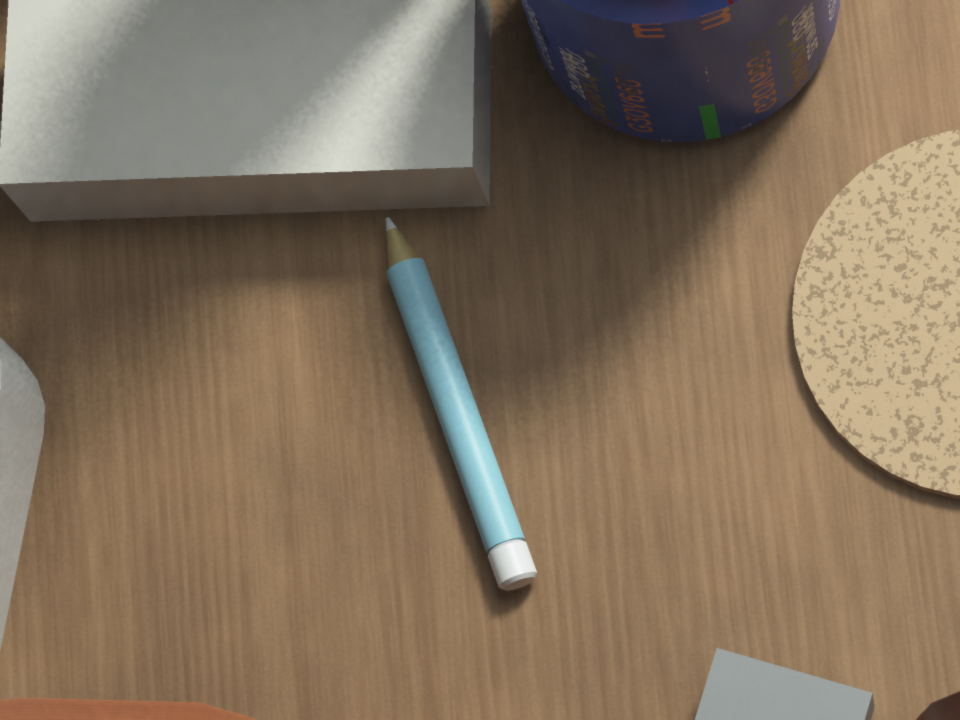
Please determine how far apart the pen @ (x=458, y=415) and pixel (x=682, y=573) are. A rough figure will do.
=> 3 inches
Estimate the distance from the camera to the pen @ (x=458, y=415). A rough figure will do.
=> 31 inches
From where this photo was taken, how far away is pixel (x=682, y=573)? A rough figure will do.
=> 31 inches
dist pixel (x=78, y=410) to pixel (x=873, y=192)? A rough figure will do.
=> 8 inches
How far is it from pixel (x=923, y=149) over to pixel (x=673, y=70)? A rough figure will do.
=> 3 inches
